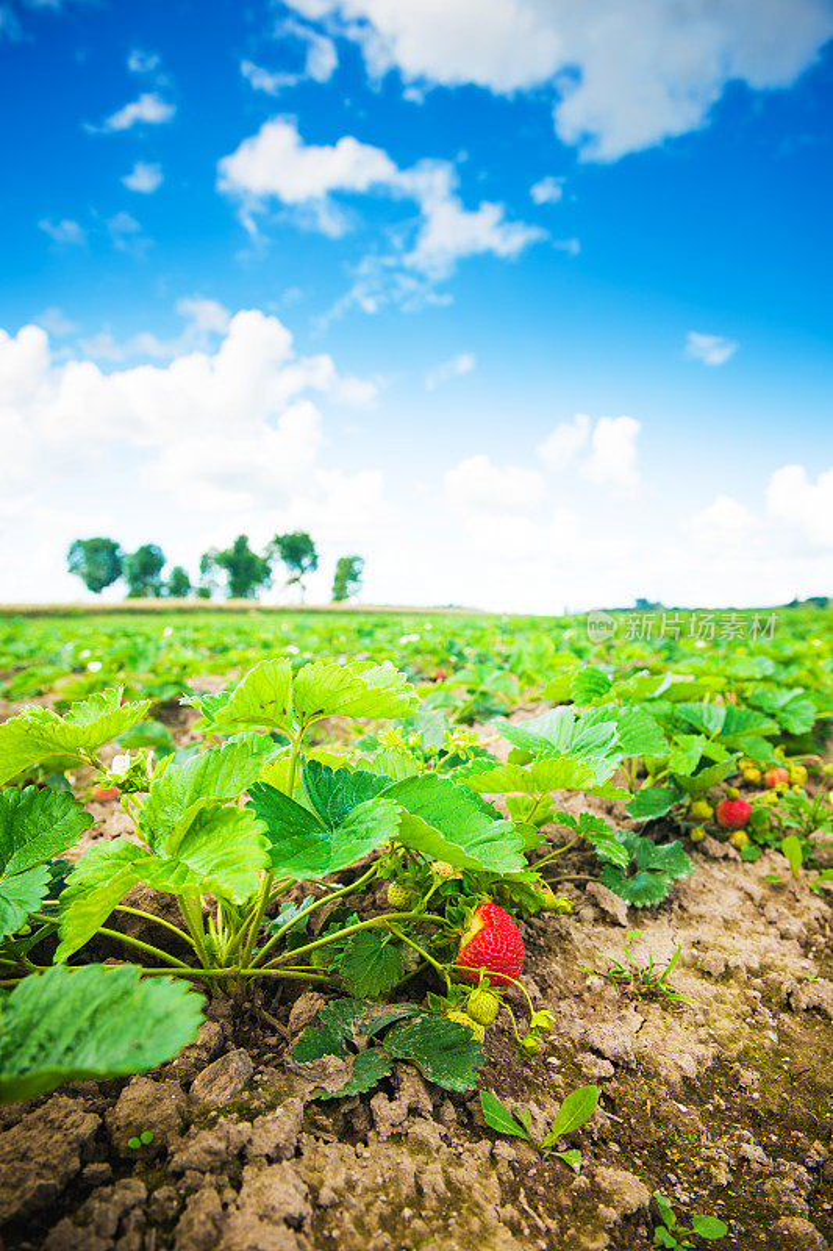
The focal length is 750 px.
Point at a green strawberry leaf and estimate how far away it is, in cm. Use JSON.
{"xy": [318, 837], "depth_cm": 32.8}
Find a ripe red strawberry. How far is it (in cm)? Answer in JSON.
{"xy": [491, 946], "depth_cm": 38.6}
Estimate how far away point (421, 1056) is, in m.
0.355
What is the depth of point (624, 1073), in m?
0.400
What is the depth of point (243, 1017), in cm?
39.2
